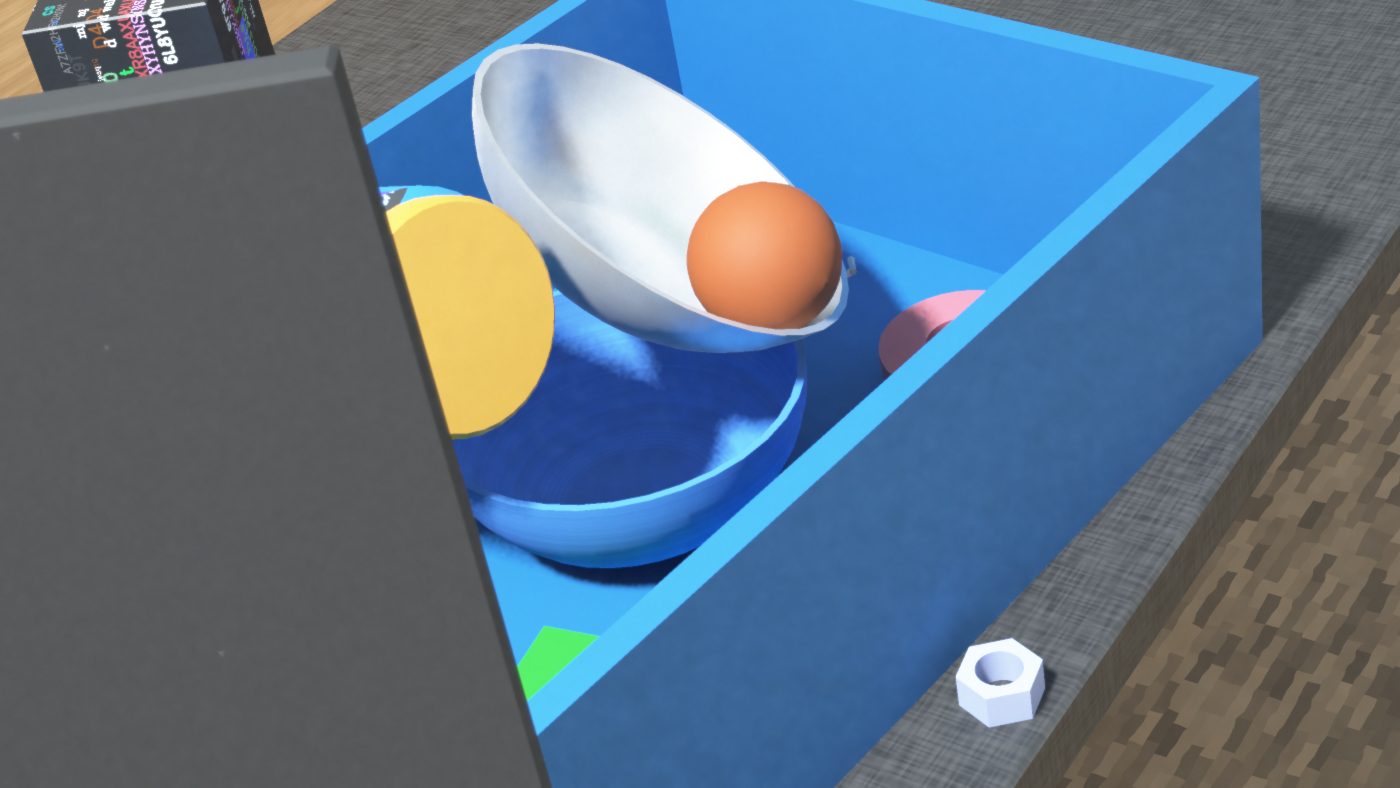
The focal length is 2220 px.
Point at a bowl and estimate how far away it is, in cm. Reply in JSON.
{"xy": [633, 445], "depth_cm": 88.2}
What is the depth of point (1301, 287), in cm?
90.8
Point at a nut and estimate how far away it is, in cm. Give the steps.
Position in the image: (1004, 697)
Opposite edges: (958, 691), (1043, 674)
Span in pixels = √((1043 − 958)² + (691 − 674)²) = 87 px
Actual span ≈ 2.8 cm
Distance from the camera = focal length × actual span / span in pixels = 2220 × 2.8 / 87 = 71.4 cm
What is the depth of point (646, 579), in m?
0.823
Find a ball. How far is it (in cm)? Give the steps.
Position in the image: (764, 256)
Opposite edges: (689, 241), (841, 266)
Span in pixels = √((841 − 689)² + (266 − 241)²) = 154 px
Actual span ≈ 5.5 cm
Distance from the camera = focal length × actual span / span in pixels = 2220 × 5.5 / 154 = 79.3 cm
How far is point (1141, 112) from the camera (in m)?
0.843
